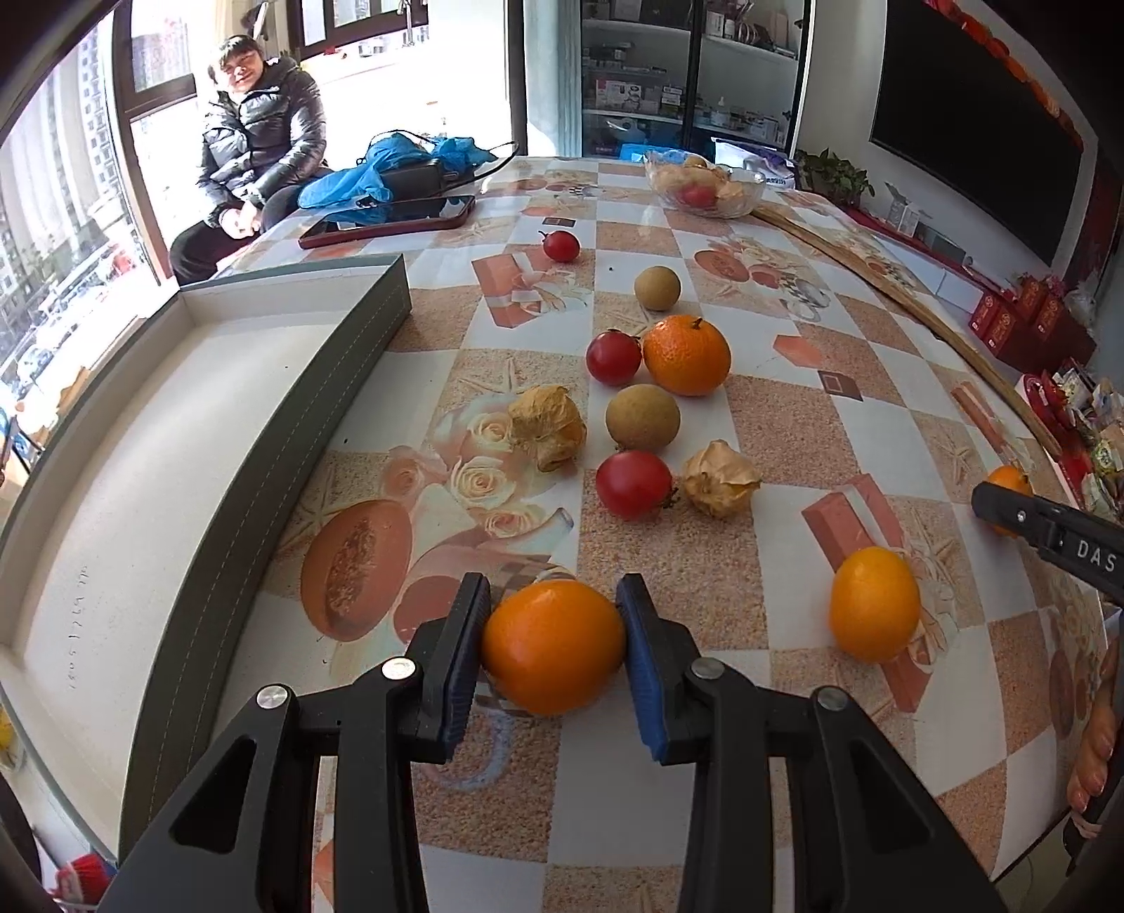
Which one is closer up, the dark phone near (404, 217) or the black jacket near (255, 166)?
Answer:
The dark phone sits closer.
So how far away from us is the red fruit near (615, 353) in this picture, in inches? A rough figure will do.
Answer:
7 inches, roughly.
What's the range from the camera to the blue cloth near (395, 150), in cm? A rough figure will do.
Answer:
Depth: 33 centimetres.
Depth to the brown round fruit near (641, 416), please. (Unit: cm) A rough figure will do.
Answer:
15 centimetres.
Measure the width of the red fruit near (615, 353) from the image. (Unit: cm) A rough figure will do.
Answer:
The red fruit near (615, 353): about 2 centimetres.
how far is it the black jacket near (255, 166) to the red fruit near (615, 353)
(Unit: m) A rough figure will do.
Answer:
Roughly 1.45 metres.
